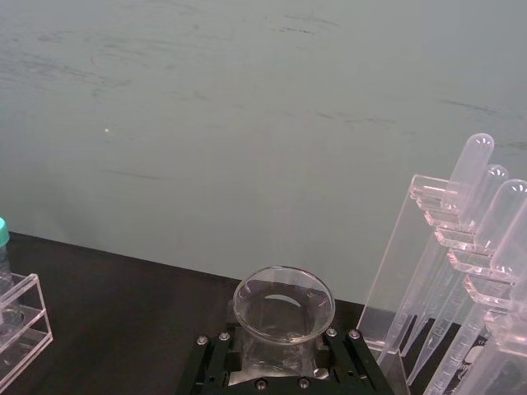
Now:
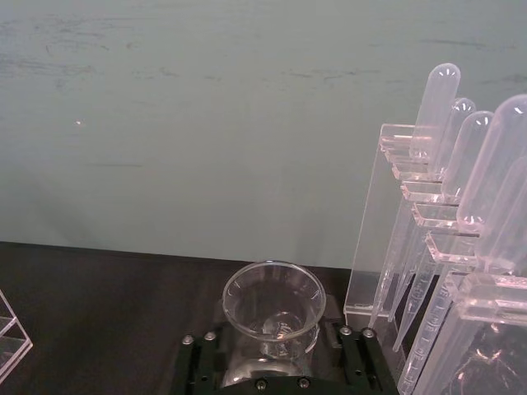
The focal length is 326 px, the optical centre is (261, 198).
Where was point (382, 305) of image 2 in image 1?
[394, 340]
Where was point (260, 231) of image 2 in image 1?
[263, 257]
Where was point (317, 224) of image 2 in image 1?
[320, 257]
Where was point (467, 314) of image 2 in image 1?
[505, 348]
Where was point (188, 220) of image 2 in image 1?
[195, 238]
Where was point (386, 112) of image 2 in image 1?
[400, 159]
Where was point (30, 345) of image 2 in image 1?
[51, 338]
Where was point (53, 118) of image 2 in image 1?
[83, 122]
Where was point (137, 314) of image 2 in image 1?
[154, 322]
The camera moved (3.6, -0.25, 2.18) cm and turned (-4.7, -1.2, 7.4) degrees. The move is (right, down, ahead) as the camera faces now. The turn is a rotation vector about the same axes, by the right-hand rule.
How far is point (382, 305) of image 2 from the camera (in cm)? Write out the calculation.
Same point in image 1: (394, 340)
Lens distortion: small
With the camera's turn undone = (394, 340) rotated by (4.7, 1.2, -7.4) degrees = (413, 292)
Disparity in x = 413 - 382 = 31 px
Pixels from centre = 413 - 261 = 152 px
Depth = (focal length * move right - pixels from centre * move ahead) / disparity = (326 * 3.6 - 152 * 2.18) / 31 = (1173.6 - 331.36) / 31 = 842.24 / 31 = 27.2 cm
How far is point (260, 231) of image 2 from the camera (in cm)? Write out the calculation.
Same point in image 1: (263, 257)
Lens distortion: small
With the camera's turn undone = (263, 257) rotated by (4.7, 1.2, -7.4) degrees = (276, 229)
Disparity in x = 276 - 260 = 16 px
Pixels from centre = 276 - 261 = 15 px
Depth = (focal length * move right - pixels from centre * move ahead) / disparity = (326 * 3.6 - 15 * 2.18) / 16 = (1173.6 - 32.7) / 16 = 1140.9 / 16 = 71.3 cm
